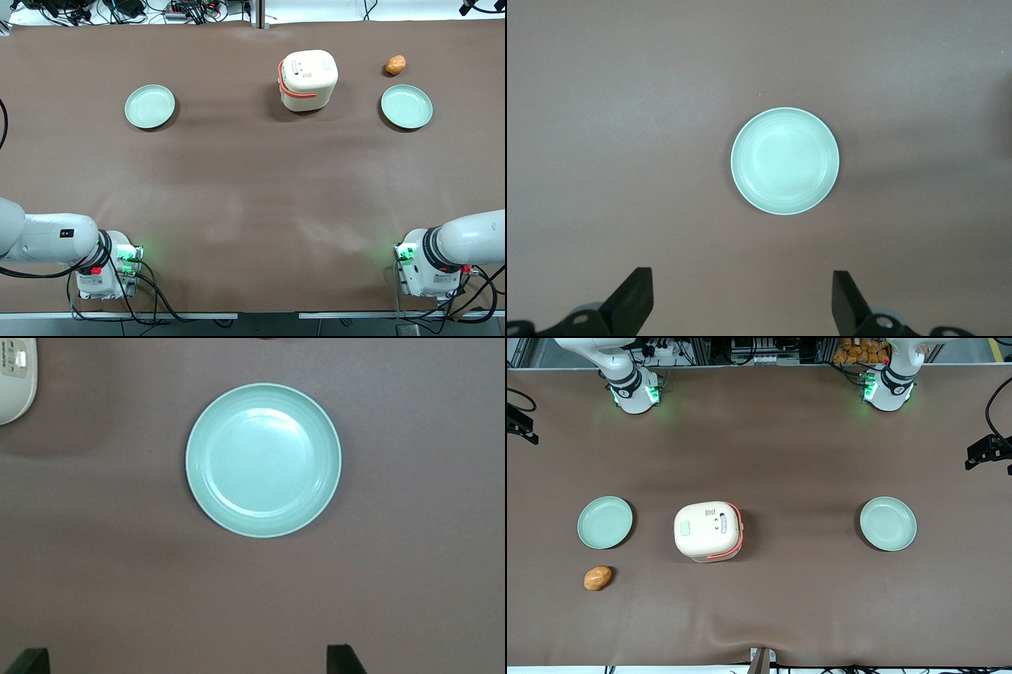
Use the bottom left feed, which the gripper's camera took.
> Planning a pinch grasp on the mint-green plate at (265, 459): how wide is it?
That'd be about 20.1 cm.
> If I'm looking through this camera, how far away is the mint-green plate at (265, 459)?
It's 61.2 cm away.
